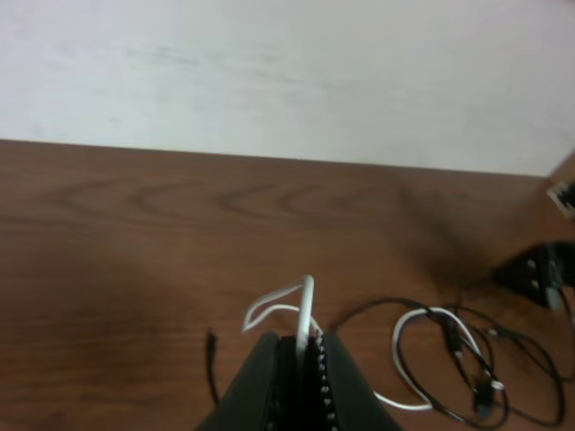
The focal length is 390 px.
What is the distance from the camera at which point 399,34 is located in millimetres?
546

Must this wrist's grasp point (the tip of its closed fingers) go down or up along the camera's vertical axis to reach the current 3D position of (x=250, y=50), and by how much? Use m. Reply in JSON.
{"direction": "up", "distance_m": 0.245}

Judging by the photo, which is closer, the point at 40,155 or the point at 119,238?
the point at 119,238

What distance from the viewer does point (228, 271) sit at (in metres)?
0.47

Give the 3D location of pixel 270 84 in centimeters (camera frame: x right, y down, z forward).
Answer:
(-2.4, -18.3, 54.5)

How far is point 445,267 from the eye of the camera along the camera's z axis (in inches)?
23.75

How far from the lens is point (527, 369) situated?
0.52 meters

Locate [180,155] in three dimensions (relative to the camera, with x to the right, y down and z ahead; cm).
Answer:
(-15.7, -8.9, 57.6)

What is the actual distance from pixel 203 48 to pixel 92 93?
5.73 inches

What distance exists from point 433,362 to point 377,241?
19.0cm

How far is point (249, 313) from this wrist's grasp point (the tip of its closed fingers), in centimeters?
35.0

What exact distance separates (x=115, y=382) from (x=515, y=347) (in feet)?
1.68

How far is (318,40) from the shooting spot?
51.5 cm

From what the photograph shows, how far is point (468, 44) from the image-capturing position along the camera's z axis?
597 millimetres

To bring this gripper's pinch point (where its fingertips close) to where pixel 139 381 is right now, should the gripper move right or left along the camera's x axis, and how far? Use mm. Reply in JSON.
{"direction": "left", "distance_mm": 135}

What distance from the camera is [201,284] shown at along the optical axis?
1.447ft

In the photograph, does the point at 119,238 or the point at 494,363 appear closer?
the point at 119,238

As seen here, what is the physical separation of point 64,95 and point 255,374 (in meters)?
0.51

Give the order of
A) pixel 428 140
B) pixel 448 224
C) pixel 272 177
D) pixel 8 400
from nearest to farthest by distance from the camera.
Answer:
1. pixel 8 400
2. pixel 272 177
3. pixel 448 224
4. pixel 428 140

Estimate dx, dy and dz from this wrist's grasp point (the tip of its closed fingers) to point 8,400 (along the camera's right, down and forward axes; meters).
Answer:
(-0.222, 0.112, 0.216)

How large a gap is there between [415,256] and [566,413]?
27.5 centimetres

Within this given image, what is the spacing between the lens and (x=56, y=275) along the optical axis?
0.39 m

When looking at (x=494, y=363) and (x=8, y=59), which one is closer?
(x=8, y=59)

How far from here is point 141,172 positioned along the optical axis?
0.53 m

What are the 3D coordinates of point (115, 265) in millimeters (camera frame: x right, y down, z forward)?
(-184, 53, 422)

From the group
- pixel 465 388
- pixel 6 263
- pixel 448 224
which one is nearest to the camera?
pixel 6 263

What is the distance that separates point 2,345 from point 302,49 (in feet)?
1.51
